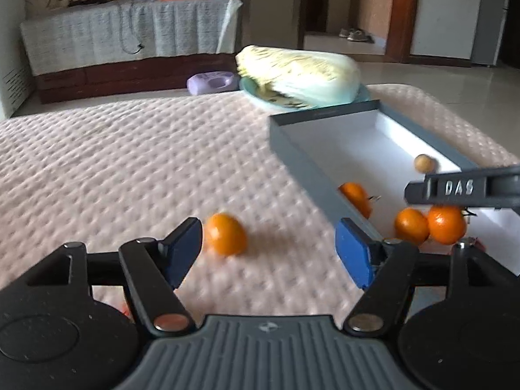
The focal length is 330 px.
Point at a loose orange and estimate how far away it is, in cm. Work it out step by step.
Location: (225, 234)
Edges: (225, 213), (225, 257)
Apparent span = 257 - 213 = 44 px
Physical span ~ 3.6 cm
Distance from the camera = focal length * physical span / apparent span = 330 * 3.6 / 44 = 27.0 cm
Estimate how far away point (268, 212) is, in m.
0.309
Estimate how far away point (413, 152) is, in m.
0.400
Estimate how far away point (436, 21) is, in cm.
244.6
